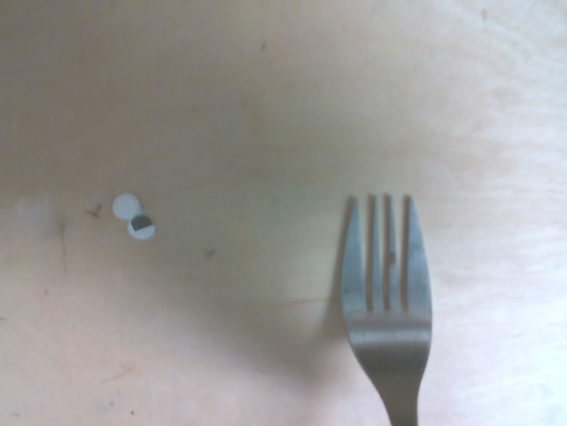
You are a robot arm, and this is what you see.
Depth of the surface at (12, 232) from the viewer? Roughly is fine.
18 centimeters
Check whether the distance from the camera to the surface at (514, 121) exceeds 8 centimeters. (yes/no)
Yes
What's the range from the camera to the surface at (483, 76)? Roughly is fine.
18 centimeters
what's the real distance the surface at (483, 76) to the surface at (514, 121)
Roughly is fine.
2 centimeters
